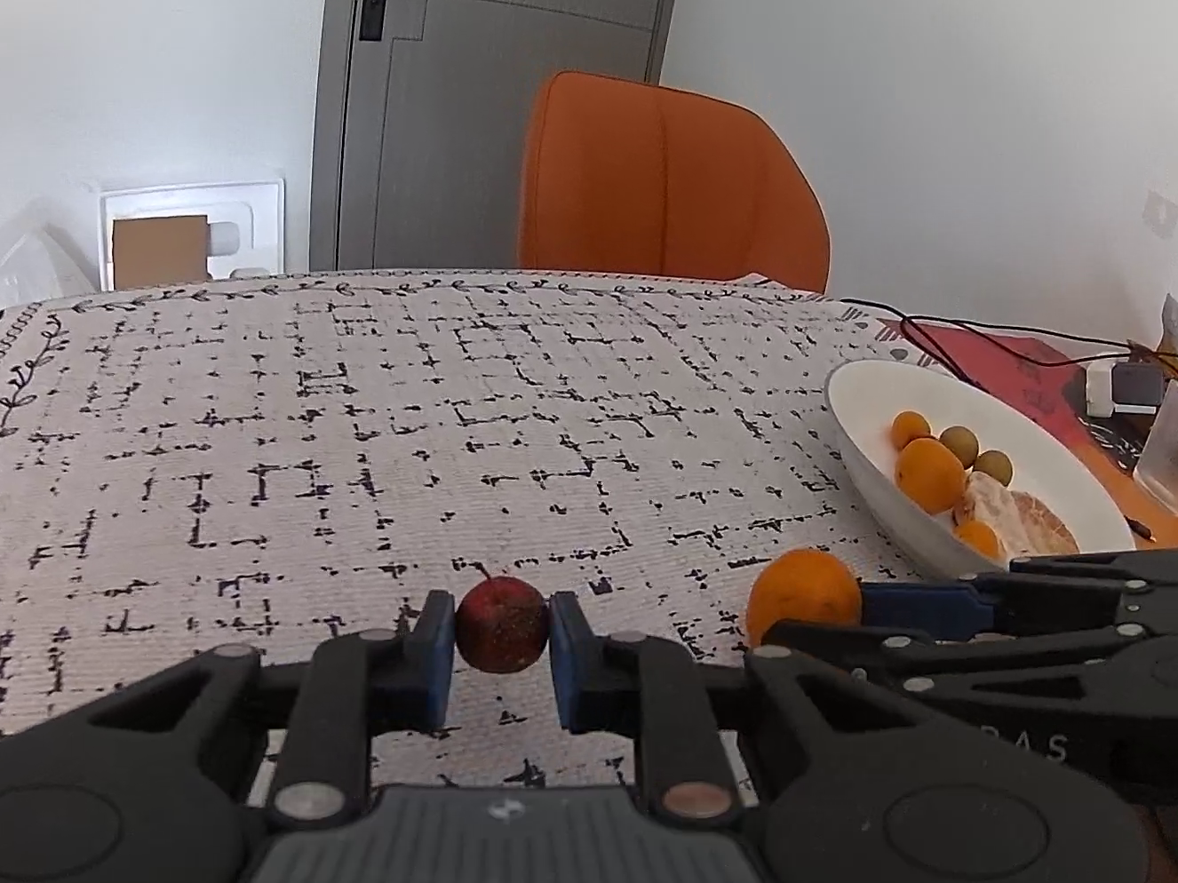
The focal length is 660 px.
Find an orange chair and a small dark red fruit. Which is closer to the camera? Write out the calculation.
Orange chair: at (668, 183), depth ≈ 78.5 cm
Small dark red fruit: at (501, 623), depth ≈ 13.6 cm
Compare the depths: 13.6 < 78.5
Closer to the camera: small dark red fruit
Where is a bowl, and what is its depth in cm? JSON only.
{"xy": [868, 401], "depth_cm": 33.2}
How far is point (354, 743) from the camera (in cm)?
7.1
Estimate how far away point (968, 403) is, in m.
0.344
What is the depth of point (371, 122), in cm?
143.3
